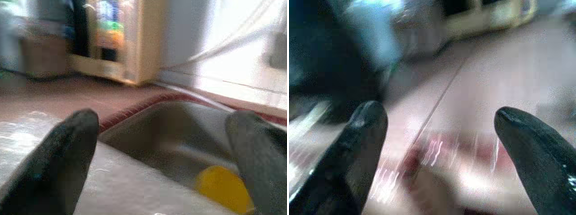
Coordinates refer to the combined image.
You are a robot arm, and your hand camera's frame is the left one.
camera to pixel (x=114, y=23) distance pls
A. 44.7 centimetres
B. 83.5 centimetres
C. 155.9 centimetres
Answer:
A
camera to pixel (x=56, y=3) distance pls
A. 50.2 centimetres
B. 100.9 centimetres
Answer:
A
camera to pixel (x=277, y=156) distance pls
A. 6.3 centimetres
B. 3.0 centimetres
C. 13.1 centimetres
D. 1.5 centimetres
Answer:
A
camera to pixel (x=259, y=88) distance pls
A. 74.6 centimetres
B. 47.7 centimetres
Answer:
B
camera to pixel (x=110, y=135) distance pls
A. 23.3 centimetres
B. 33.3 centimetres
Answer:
B
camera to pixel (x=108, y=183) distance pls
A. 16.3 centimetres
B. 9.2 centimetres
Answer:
A
